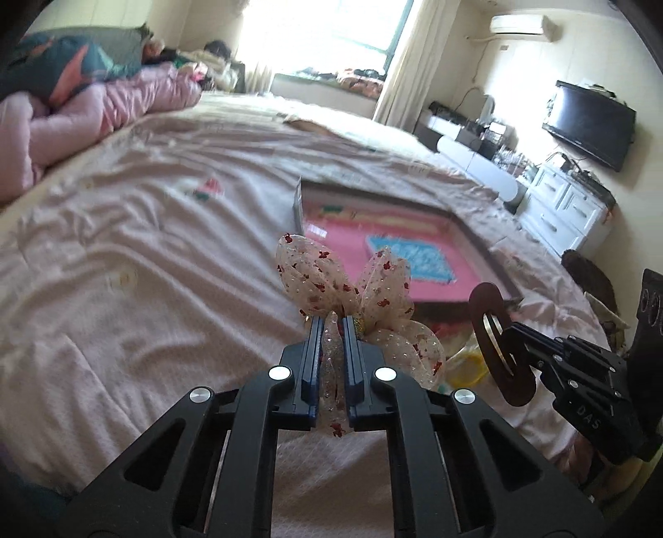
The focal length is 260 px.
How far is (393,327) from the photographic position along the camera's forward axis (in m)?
0.126

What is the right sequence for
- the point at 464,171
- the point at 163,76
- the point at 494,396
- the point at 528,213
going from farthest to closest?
1. the point at 464,171
2. the point at 528,213
3. the point at 163,76
4. the point at 494,396

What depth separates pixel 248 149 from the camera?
0.494 meters

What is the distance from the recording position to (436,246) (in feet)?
1.280

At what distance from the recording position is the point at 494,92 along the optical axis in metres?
1.769

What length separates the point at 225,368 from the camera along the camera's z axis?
0.496 feet

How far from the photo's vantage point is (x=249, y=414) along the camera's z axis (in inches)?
2.29

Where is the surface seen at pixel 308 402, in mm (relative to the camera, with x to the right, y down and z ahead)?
(-7, 42, 68)

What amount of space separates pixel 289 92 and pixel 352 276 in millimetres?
2819

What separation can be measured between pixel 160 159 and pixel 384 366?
48.7 centimetres

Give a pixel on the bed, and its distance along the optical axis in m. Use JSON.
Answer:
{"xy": [124, 215], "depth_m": 0.235}

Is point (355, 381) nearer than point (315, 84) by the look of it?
Yes

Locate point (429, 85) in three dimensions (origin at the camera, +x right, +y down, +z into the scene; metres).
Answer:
(1.121, -2.039, 2.234)

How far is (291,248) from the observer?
13.0 centimetres

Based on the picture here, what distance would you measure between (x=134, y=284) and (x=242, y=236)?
0.428ft

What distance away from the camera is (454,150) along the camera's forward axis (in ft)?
6.292

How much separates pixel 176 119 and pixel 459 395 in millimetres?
782

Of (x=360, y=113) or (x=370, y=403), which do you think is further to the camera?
(x=360, y=113)
